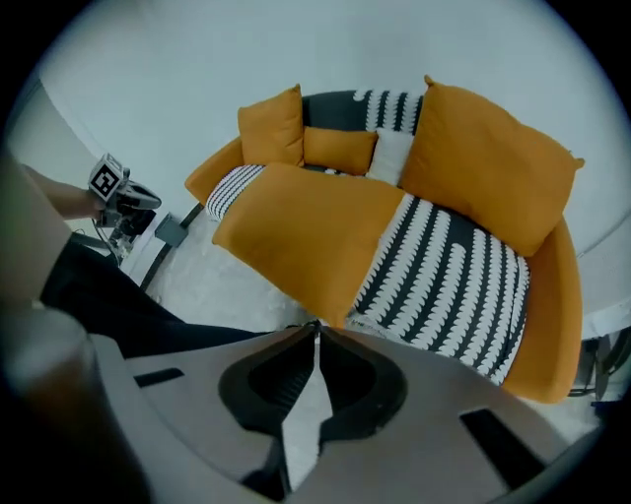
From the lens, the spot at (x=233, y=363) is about 49 mm away.
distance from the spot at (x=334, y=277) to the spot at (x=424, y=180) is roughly 404 mm
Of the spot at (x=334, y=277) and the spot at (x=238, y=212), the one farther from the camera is the spot at (x=238, y=212).
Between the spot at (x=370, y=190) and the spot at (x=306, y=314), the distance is 639 mm.
